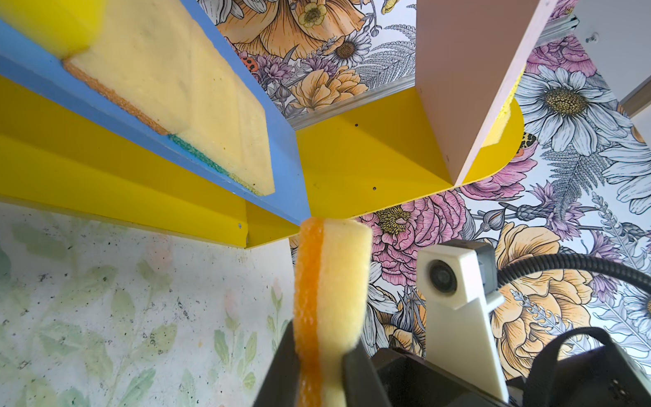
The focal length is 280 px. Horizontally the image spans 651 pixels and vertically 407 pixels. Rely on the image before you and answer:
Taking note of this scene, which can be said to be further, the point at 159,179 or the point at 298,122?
the point at 298,122

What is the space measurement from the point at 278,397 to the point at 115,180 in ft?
1.061

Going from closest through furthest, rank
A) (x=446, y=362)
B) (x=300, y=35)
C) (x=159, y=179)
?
(x=446, y=362), (x=159, y=179), (x=300, y=35)

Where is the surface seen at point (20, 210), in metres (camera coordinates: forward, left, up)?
(0.225, 0.249, -0.004)

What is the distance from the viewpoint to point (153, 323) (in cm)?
32.3

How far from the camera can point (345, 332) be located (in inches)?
3.00

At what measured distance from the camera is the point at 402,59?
30.82 inches

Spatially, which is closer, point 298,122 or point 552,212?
point 552,212

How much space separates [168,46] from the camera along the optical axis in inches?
7.48

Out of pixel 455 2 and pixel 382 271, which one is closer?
pixel 455 2

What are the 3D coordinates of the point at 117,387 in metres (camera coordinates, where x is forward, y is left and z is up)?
(0.274, 0.195, -0.159)

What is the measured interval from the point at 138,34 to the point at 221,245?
363 millimetres

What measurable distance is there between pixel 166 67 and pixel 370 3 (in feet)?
1.886

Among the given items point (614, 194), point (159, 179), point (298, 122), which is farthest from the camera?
point (298, 122)

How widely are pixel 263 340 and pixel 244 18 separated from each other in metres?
0.608

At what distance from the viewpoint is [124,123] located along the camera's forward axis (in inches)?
6.54

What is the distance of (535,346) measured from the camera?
2.222ft

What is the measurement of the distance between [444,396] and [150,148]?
0.240 metres

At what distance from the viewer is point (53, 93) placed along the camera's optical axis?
0.441 feet

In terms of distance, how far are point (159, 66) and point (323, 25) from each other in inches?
21.86

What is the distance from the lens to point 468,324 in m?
0.183

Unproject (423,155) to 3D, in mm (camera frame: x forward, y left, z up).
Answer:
(492, -173, 82)

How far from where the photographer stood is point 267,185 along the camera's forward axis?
30.7cm
